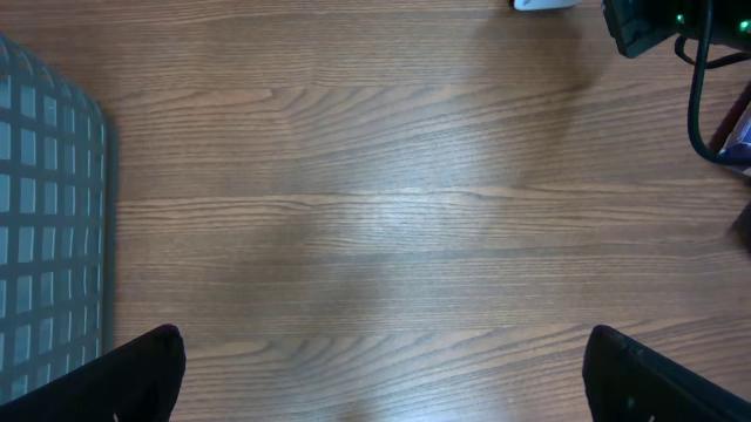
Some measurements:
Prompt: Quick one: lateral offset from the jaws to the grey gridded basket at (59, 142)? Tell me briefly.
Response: Maybe 10.9 inches left.

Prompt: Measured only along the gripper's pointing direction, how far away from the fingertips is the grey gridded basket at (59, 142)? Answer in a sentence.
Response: That'd be 9.8 inches.

